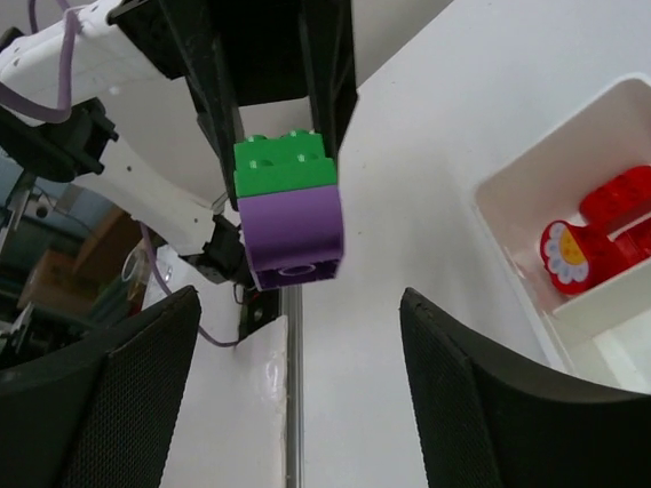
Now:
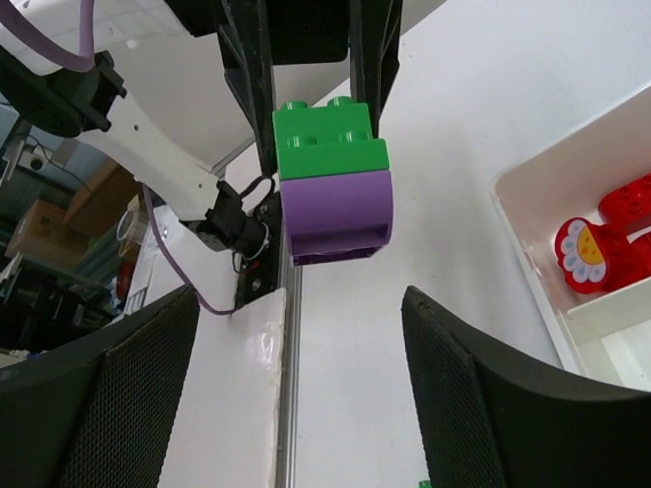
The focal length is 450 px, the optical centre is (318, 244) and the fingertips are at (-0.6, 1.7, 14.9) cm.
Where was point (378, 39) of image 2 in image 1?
[327, 76]
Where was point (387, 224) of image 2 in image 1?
[339, 235]
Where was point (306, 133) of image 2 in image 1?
[263, 157]
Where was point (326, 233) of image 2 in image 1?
[284, 247]
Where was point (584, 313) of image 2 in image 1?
[570, 313]
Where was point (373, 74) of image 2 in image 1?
[325, 107]
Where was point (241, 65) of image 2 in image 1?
[207, 111]
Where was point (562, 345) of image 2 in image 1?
[549, 348]
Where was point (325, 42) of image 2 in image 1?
[287, 81]
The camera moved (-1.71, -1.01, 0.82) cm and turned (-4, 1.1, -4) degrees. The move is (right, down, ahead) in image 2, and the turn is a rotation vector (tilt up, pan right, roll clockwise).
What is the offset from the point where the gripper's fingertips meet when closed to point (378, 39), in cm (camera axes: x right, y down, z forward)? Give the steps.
In image 1: (327, 76)
Lens distortion: small
Without the rotation = (327, 76) rotated by (4, -1.1, 4) degrees = (332, 40)
Parallax in x = 332 − 378 = -46 px
Pixels from centre = 332 − 318 = 14 px
Depth = (focal length × move right − pixels from centre × move ahead) ÷ parallax = (450 × (-1.71) − 14 × 0.82) ÷ (-46) = (-769.5 − 11.48) ÷ (-46) = -780.98 ÷ (-46) = 17.0 cm
Right of the camera = (x − centre x) × depth ÷ focal length = (378 − 318) × 17.0 ÷ 450 = 2.3 cm
Down from the camera = (y − centre y) × depth ÷ focal length = (39 − 244) × 17.0 ÷ 450 = -7.7 cm
From the fingertips = (right, down, depth) − fingertips = (2.3, -7.7, 17.0) − (-0.6, 1.7, 14.9) = (2.9, -9.4, 2.1) cm
Between the fingers? no
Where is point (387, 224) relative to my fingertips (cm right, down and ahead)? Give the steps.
In image 1: (339, 235)
Lens distortion: small
Without the rotation = (339, 235) rotated by (4, -1.1, 4) degrees = (332, 205)
Parallax in x = 332 − 387 = -55 px
Pixels from centre = 332 − 318 = 14 px
Depth = (focal length × move right − pixels from centre × move ahead) ÷ parallax = (450 × (-1.71) − 14 × 0.82) ÷ (-55) = (-769.5 − 11.48) ÷ (-55) = -780.98 ÷ (-55) = 14.2 cm
Right of the camera = (x − centre x) × depth ÷ focal length = (387 − 318) × 14.2 ÷ 450 = 2.2 cm
Down from the camera = (y − centre y) × depth ÷ focal length = (224 − 244) × 14.2 ÷ 450 = -0.6 cm
From the fingertips = (right, down, depth) − fingertips = (2.2, -0.6, 14.2) − (-0.6, 1.7, 14.9) = (2.8, -2.3, -0.7) cm
Between the fingers? no
